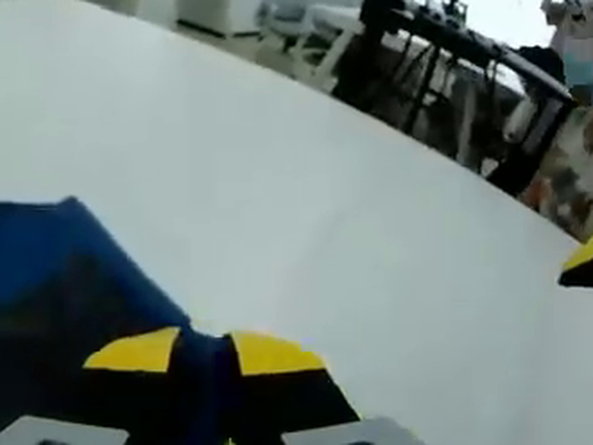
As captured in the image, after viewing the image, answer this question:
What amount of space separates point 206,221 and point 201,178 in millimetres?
45

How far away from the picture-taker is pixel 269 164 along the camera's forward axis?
0.956 ft

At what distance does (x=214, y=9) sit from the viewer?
10.906 ft

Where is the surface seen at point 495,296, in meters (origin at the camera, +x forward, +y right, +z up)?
(0.245, 0.146, -0.056)

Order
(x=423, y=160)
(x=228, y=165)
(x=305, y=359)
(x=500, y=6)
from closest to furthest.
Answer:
(x=305, y=359), (x=228, y=165), (x=423, y=160), (x=500, y=6)

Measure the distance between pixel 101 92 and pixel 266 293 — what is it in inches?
10.16

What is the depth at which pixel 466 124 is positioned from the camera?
1.631 metres

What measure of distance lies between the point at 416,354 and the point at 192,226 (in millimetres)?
143

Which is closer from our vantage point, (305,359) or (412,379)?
(305,359)

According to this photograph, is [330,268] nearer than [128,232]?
No

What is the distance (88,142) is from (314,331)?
0.658 feet

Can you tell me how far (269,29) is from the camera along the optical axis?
2.865m

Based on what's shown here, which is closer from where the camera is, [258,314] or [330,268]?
[258,314]

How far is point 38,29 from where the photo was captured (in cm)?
42.5

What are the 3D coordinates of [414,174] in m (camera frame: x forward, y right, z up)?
(0.357, 0.116, 0.042)

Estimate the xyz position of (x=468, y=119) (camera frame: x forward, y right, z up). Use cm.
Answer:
(160.9, 82.6, 43.7)

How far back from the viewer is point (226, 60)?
48.6cm

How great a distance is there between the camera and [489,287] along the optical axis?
251mm

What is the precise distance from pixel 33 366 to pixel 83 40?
1.558 feet

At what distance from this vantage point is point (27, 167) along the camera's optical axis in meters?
0.199

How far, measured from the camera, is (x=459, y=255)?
0.890 ft

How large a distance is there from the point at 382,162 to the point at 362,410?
9.78 inches

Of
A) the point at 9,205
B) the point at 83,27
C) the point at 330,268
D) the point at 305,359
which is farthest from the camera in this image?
the point at 83,27
